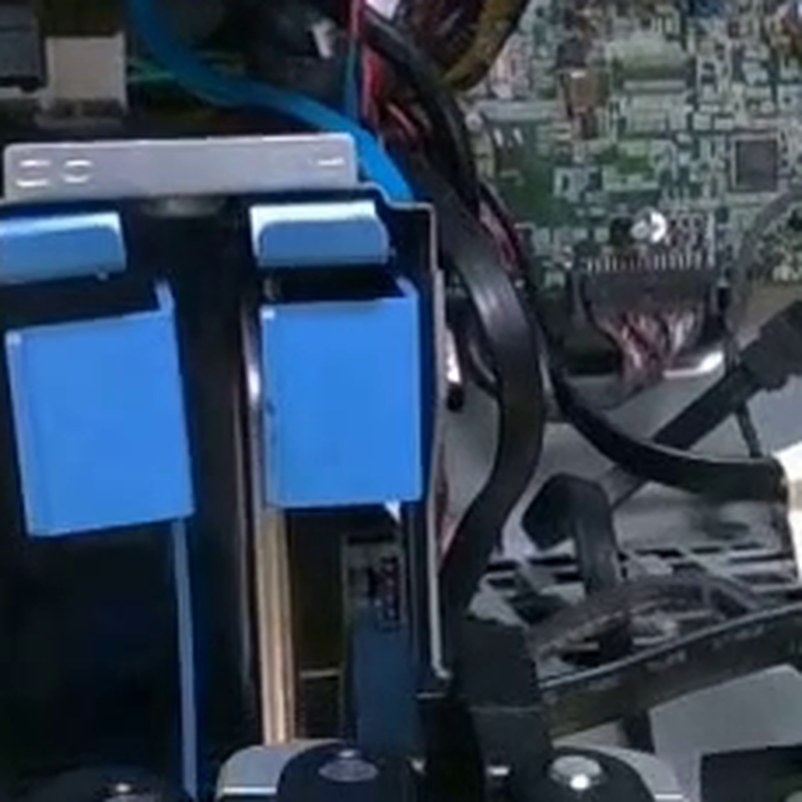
For a grab at the centre of this view, which way would the grab be too far relative to the empty blue carrier, left or right?
Right.
Is a leftward move in the image the correct choice for getting from the empty blue carrier to the disk?
No.
